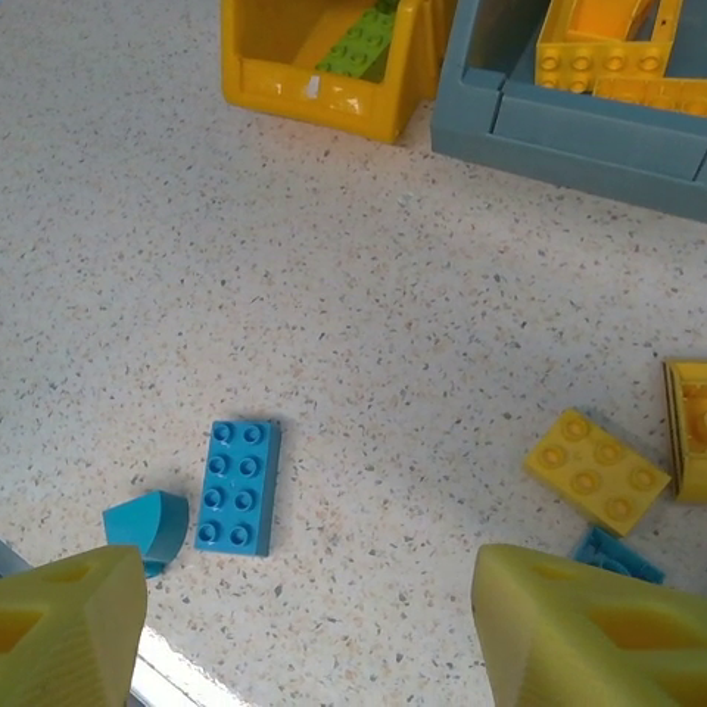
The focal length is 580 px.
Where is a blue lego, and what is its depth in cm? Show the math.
Location: (236, 507)
Edges: (230, 553), (245, 421)
Size in the image = √((245 - 230)² + (553 - 421)²) = 133 px
Real size ≈ 6.3 cm
Depth = focal length · real size / size in the image = 580 · 6.3 / 133 = 27.5 cm
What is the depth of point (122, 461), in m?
0.32
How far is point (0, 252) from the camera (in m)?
0.41
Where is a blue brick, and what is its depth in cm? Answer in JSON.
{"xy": [600, 551], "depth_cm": 23.6}
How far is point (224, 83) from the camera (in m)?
0.36
